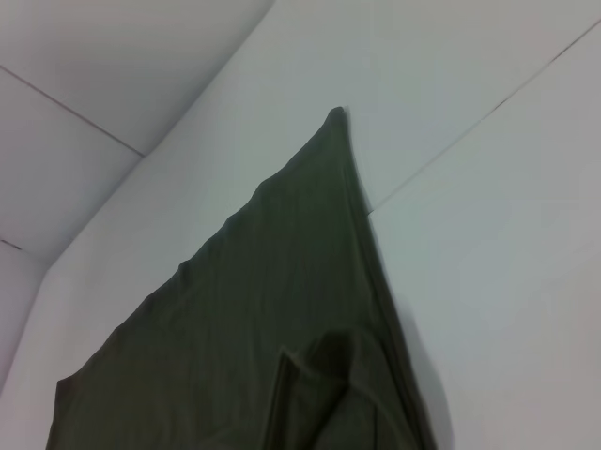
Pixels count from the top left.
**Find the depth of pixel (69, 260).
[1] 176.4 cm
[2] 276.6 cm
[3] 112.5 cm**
3

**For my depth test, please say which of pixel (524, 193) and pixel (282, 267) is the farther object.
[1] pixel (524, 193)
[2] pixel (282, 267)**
2

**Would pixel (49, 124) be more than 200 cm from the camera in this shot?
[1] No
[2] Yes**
1

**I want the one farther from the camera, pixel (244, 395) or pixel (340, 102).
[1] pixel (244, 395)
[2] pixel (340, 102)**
2

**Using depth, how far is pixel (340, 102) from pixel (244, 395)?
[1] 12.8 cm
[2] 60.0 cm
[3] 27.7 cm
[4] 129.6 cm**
3

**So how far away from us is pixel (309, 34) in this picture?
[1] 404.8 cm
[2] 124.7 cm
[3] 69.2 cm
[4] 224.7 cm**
3

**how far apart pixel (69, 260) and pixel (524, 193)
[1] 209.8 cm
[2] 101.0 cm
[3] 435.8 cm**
2

